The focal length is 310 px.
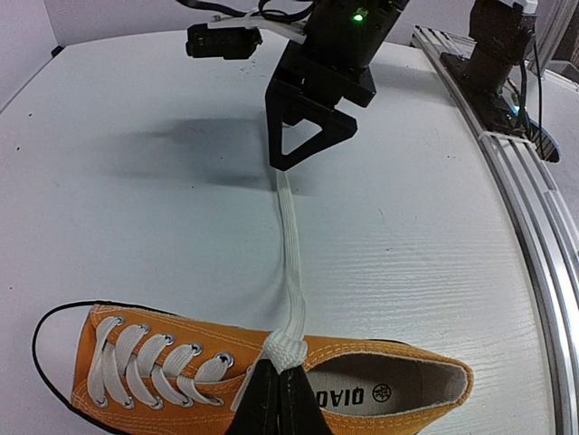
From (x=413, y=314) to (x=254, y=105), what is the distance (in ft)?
0.870

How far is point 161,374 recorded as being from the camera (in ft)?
0.406

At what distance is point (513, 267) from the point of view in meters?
0.223

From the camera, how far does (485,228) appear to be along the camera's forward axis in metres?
0.246

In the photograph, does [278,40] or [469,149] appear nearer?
[469,149]

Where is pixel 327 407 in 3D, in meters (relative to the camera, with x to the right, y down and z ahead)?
(0.026, 0.111, 0.150)

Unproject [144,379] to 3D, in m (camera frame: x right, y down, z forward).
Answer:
(-0.068, 0.083, 0.127)

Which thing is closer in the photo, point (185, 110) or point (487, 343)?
point (487, 343)

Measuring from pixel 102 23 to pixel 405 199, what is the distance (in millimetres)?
647

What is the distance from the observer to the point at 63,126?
12.33 inches

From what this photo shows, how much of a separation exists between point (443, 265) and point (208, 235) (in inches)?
7.48

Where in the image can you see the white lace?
[289,263]

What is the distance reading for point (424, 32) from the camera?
480 millimetres

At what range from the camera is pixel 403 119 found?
332 millimetres

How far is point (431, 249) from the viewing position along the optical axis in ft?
0.763

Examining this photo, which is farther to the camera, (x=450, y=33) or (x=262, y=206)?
(x=450, y=33)

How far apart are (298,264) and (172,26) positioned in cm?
53.1

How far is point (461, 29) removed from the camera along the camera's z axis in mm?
464
